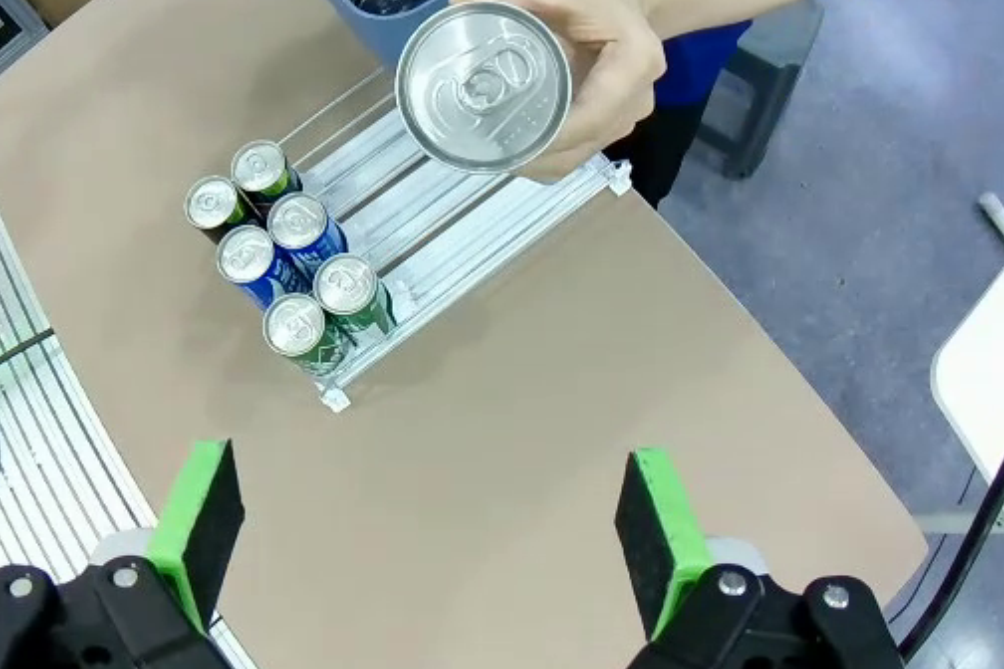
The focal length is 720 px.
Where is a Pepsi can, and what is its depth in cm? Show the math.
Pixel: (251, 263)
Opposite edges: (241, 287), (282, 249)
Apparent span = sqrt((282 - 241)^2 + (287 - 249)^2) = 56 px
Actual span: about 4.7 cm
Distance from the camera = focal length * actual span / apparent span = 720 * 4.7 / 56 = 60.4 cm
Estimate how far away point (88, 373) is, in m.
0.729
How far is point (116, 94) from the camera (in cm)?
84.3
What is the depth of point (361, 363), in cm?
68.8
